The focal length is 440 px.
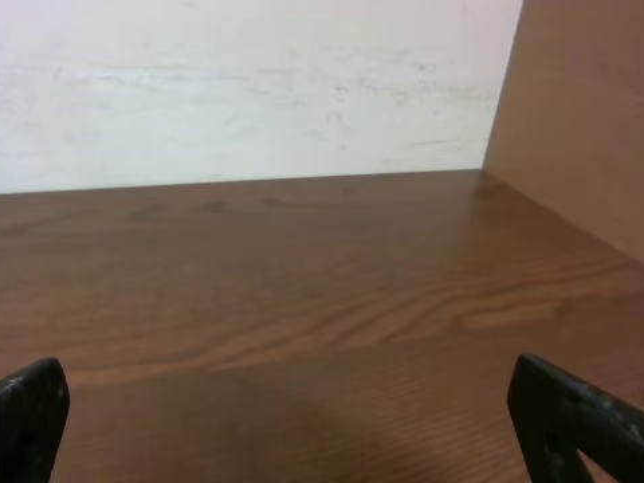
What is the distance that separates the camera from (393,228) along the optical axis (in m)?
0.504

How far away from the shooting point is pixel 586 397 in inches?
3.08

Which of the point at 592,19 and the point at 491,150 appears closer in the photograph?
the point at 592,19

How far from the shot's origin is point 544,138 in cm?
58.6

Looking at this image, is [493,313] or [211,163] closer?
[493,313]

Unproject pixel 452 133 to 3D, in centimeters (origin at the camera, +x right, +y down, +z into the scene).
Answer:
(18.8, -15.7, 65.2)

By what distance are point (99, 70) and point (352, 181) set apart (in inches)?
13.47

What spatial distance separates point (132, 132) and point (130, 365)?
321mm

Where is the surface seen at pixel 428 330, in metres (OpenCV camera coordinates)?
(0.084, 0.071, 0.358)

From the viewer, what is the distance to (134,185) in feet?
1.777

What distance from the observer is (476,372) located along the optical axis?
0.323 metres

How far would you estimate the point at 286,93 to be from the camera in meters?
0.544

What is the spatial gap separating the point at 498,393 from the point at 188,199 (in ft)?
1.272

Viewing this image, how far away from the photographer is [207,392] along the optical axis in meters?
0.283

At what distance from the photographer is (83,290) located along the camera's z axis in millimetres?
360

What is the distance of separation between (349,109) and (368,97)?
29 mm

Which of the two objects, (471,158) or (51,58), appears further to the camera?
(471,158)

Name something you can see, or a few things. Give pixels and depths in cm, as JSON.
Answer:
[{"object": "brown board", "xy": [621, 121], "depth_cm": 49.5}, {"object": "pale wall", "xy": [192, 81], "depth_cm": 50.2}]
